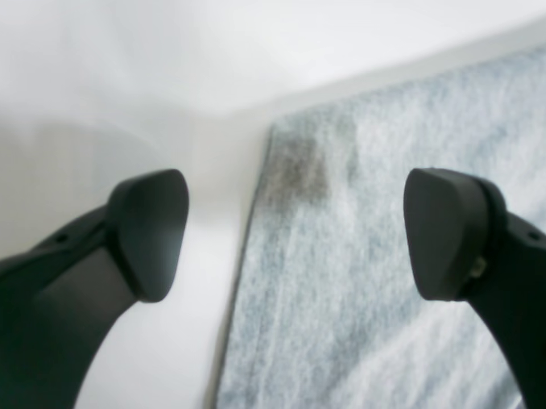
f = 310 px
[request] What's the depth of the point at <99, 118> in this frame?
[reply] Approximately 10.2 centimetres
[request] Which is nearer to us in this shot, the point at <157, 111> or the point at <455, 61>?
[reply] The point at <157, 111>
[request] Not the pixel distance, the real one: how far is the point at <157, 111> from the point at <99, 118>?
[reply] Approximately 1.7 centimetres
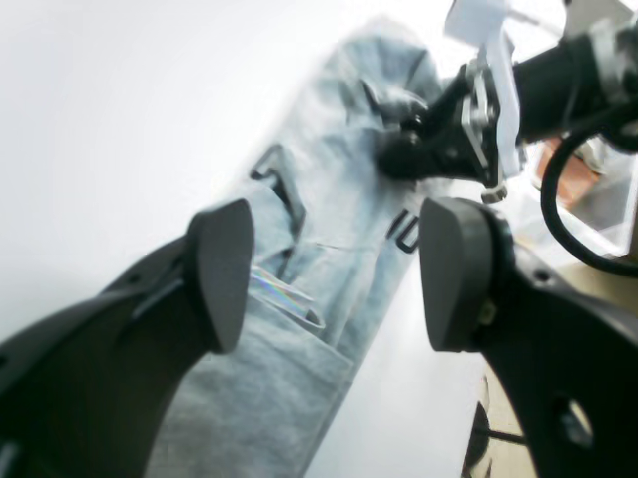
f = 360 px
[request] What's the depth of the point at <311, 435> in this frame?
[reply] Approximately 22.8 centimetres
[request] Not the pixel distance, the real one: how far is the point at <311, 435> from the point at <433, 388>?
[reply] Approximately 9.9 centimetres
